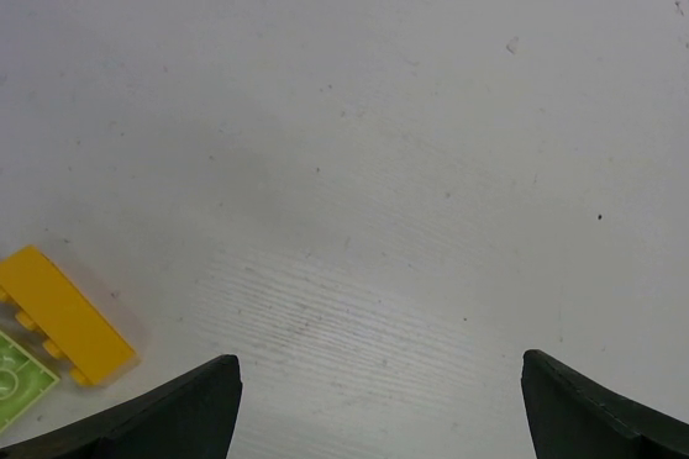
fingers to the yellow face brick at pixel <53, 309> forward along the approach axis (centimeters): 4.7
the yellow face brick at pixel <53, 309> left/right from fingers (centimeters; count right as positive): -13.9
